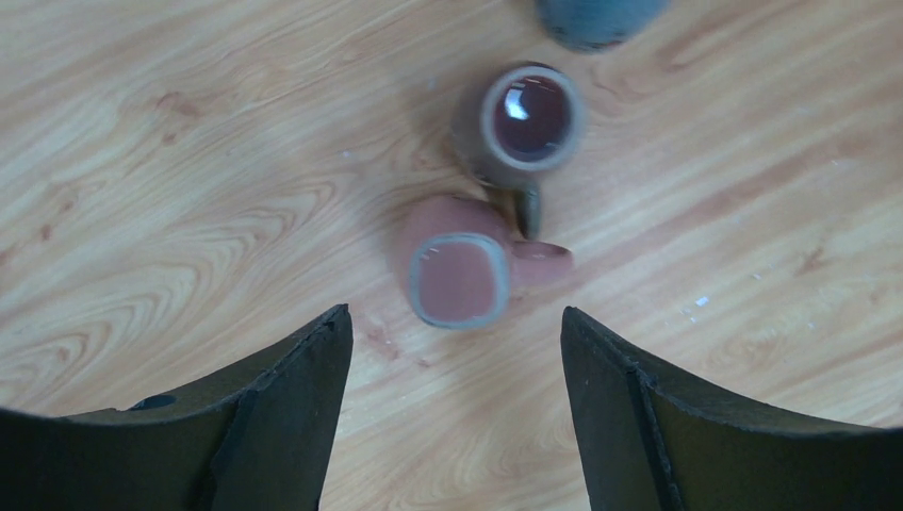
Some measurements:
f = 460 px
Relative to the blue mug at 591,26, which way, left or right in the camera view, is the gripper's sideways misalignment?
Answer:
left
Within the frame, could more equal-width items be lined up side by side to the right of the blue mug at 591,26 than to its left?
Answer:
no
